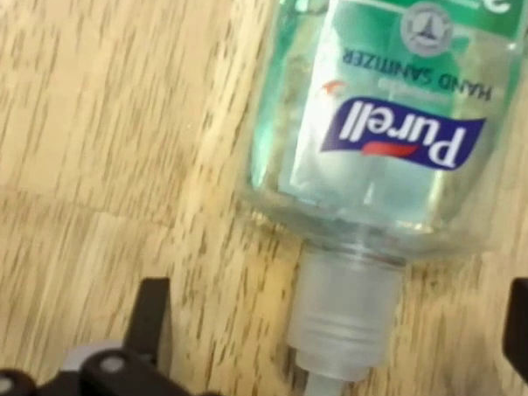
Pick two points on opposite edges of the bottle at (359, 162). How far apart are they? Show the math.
True size ≈ 6.2 cm
Opposite edges: (251, 142), (491, 187)
Size in the image = √((491 - 251)² + (187 - 142)²) = 244 px
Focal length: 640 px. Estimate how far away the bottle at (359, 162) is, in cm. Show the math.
Depth = focal length × true size / size in the image = 640 × 6.2 / 244 = 16.3 cm
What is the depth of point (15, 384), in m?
0.11
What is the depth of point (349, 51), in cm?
15.3
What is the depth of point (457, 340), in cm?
20.0
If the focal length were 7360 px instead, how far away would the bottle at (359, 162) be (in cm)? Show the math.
Depth = focal length × true size / size in the image = 7360 × 6.2 / 244 = 187.0 cm
